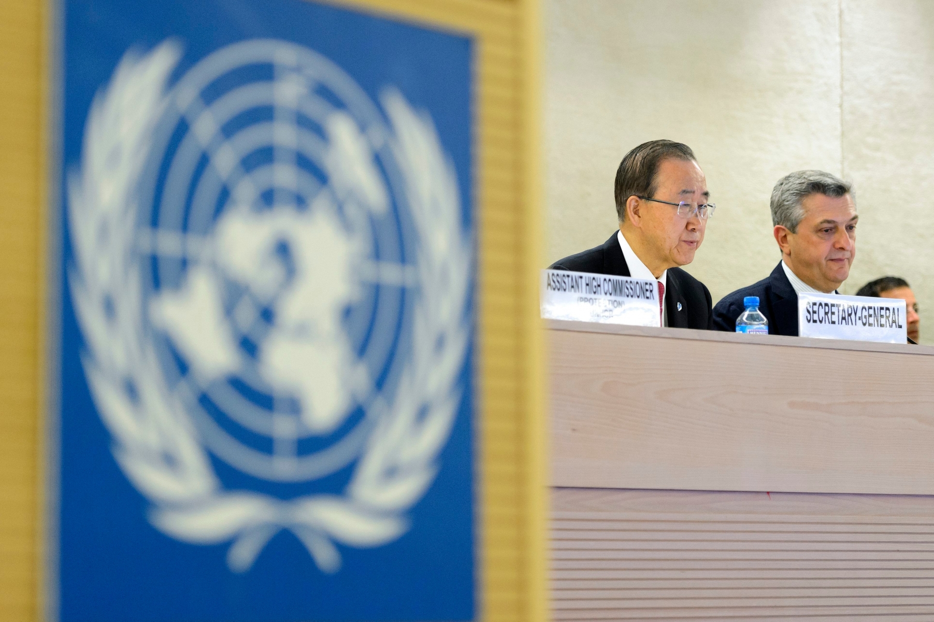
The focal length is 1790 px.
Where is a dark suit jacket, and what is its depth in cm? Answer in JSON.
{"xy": [673, 287], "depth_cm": 333.1}
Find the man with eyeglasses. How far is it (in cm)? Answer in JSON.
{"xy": [657, 230], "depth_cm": 333.1}
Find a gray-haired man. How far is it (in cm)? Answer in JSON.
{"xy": [801, 248], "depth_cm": 346.2}
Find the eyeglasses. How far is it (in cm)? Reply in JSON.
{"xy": [687, 207], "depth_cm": 333.8}
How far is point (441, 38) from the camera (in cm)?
185.6
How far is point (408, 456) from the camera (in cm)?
181.2
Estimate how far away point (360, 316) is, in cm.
180.8
